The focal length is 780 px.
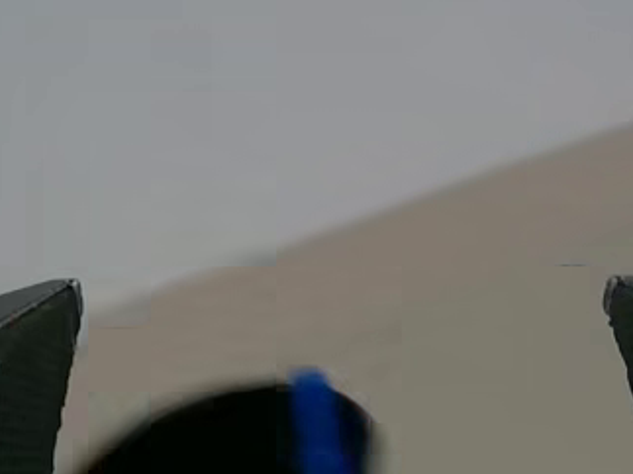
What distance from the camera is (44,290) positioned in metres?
0.095

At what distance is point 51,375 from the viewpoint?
91 mm

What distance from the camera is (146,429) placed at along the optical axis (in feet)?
0.748

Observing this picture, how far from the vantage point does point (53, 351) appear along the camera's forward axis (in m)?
0.092

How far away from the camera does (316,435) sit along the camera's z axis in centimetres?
20.8
